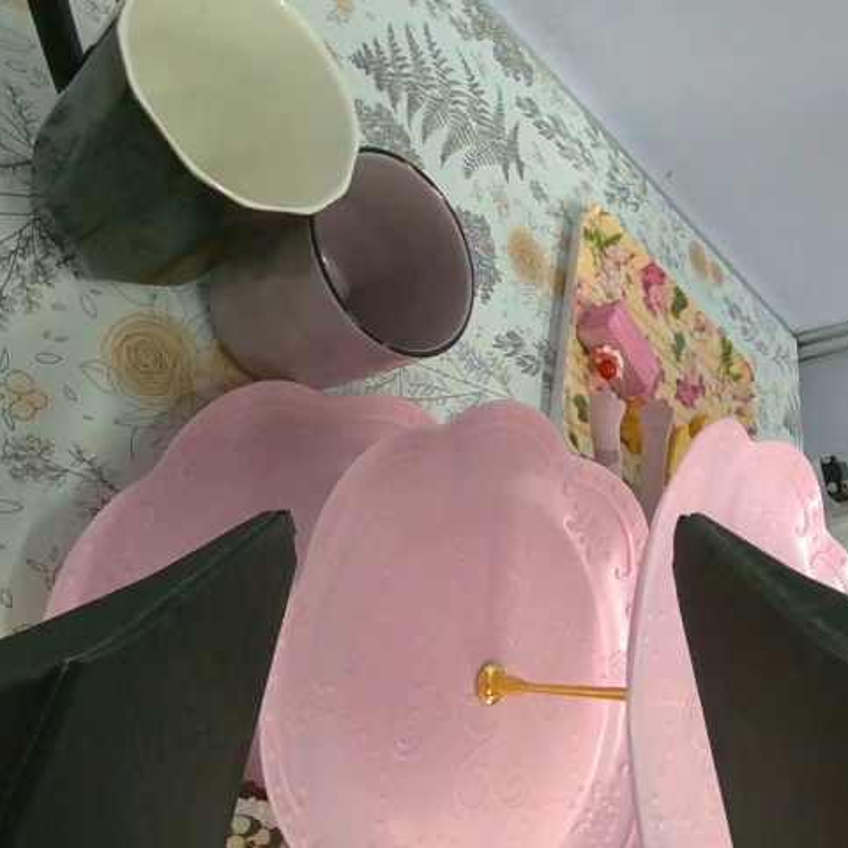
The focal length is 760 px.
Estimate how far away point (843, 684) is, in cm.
7.9
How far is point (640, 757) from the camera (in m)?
0.150
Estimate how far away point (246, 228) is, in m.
0.246
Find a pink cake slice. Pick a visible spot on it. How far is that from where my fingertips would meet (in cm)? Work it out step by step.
Where the fingertips would meet: pixel (485, 528), depth ≈ 14.9 cm
Pink cake slice: pixel (605, 327), depth ≈ 54.1 cm
Ahead = object depth - fingertip depth = 54.1 - 14.9 = 39.2 cm
Right of the fingertips ≈ 7.9 cm
Down from the fingertips ≈ -9.3 cm
Total distance = √(ahead² + right² + down²) = √(39.2² + 7.9² + (-9.3)²) = 41.1 cm
